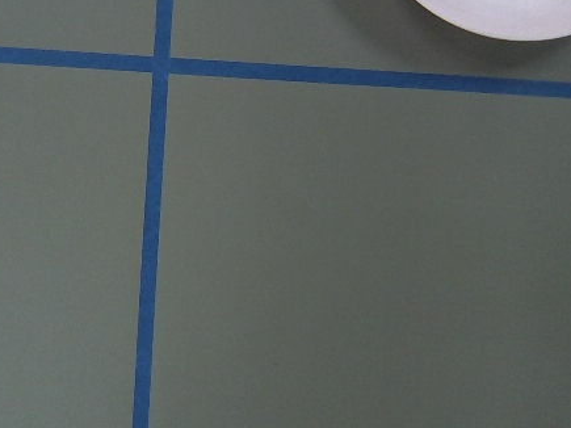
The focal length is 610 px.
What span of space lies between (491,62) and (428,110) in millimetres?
50

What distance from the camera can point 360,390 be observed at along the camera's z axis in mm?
399

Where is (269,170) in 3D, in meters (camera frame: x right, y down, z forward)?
(-0.010, -0.028, 0.381)

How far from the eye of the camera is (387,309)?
15.60 inches

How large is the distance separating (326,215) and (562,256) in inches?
5.98

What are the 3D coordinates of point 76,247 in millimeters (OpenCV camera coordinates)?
(-131, 21, 374)

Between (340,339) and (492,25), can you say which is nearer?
(492,25)

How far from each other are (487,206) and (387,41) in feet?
0.40

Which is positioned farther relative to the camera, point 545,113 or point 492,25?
point 545,113

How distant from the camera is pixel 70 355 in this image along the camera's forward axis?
380 millimetres

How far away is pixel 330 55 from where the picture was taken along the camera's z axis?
0.38m

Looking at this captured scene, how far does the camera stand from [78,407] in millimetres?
383

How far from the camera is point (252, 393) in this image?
0.39 meters

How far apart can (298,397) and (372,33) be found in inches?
9.19

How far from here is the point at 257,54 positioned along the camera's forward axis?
0.37 meters

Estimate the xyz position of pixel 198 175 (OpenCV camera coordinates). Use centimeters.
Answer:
(-5.4, -2.4, 37.8)

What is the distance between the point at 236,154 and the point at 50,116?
0.389 feet

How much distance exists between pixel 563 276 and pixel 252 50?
24.3 cm

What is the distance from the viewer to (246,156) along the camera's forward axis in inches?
14.93

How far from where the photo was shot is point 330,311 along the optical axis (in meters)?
0.39
